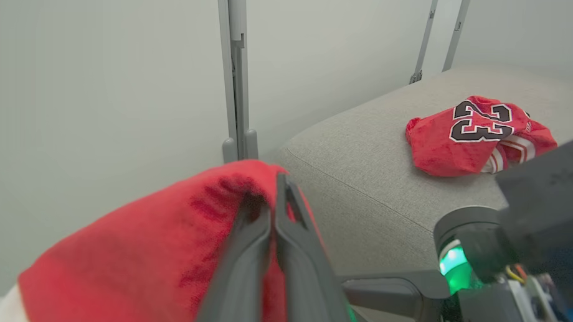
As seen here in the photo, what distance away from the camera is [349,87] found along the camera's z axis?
1153mm

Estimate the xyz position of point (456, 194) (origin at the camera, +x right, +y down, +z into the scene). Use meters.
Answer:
(0.244, 0.048, 0.436)

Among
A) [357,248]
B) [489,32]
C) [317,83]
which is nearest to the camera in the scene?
[357,248]

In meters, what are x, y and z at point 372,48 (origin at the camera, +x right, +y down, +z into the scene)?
(0.326, -0.425, 1.149)

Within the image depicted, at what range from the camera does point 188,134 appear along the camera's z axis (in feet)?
2.38

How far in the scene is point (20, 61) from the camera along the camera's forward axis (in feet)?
1.47

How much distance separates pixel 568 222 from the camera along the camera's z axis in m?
0.07

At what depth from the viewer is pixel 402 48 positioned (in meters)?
1.31

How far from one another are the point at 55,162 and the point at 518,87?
1.12 metres

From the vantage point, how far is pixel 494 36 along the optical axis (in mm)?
1205

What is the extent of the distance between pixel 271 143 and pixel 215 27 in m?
0.40

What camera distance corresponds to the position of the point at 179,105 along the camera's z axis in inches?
26.72

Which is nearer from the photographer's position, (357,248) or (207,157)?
(357,248)

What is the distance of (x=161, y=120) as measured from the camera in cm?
66.2

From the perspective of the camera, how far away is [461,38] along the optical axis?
1.30 metres

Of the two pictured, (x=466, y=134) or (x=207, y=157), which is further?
(x=207, y=157)

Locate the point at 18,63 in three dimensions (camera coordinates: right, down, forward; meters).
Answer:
(-0.415, -0.152, 0.447)

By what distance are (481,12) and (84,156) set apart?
146.1cm

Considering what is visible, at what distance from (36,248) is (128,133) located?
0.944 ft

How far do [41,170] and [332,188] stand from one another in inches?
20.53

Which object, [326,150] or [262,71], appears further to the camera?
[262,71]

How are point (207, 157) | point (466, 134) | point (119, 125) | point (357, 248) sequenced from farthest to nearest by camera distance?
1. point (207, 157)
2. point (119, 125)
3. point (357, 248)
4. point (466, 134)

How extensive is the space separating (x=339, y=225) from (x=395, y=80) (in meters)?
1.10
